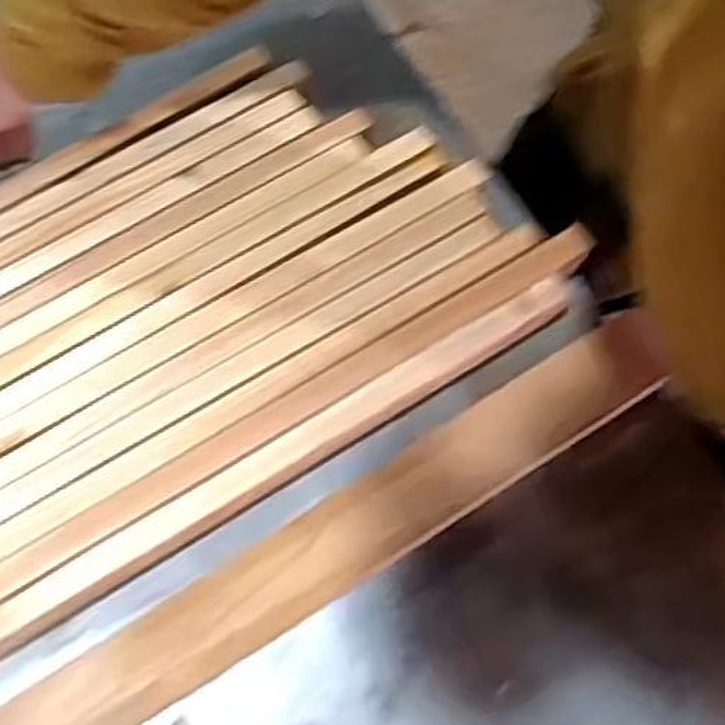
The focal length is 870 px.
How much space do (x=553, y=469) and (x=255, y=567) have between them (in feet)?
0.528

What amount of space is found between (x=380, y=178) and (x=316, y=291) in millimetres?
80

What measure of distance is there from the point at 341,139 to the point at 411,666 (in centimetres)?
27.4

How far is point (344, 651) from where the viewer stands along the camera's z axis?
0.451 meters

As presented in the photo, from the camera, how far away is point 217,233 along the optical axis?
1.553 feet

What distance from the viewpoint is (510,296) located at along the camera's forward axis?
47.9cm

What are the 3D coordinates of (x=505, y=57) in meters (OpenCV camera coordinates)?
(0.231, -0.504, 1.450)

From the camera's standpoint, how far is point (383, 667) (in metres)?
0.451

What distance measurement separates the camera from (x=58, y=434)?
0.425 metres

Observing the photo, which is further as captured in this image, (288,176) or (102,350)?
(288,176)

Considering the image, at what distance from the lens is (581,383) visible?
0.490 m

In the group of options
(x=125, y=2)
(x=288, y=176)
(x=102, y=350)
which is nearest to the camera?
(x=125, y=2)

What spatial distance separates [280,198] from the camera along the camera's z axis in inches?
19.14

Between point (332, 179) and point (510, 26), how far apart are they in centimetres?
108.4

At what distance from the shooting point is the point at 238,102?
502 millimetres

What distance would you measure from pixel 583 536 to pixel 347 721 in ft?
0.477

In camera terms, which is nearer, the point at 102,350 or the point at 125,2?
the point at 125,2

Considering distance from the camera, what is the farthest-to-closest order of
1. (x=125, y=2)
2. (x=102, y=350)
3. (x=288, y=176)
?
(x=288, y=176) > (x=102, y=350) > (x=125, y=2)

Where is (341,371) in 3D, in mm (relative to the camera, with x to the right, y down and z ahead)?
(-13, 2, 454)

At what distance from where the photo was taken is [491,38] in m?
1.449

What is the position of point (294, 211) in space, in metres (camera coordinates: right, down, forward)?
(-0.038, -0.085, 0.483)

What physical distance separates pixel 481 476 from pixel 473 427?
2.4 centimetres
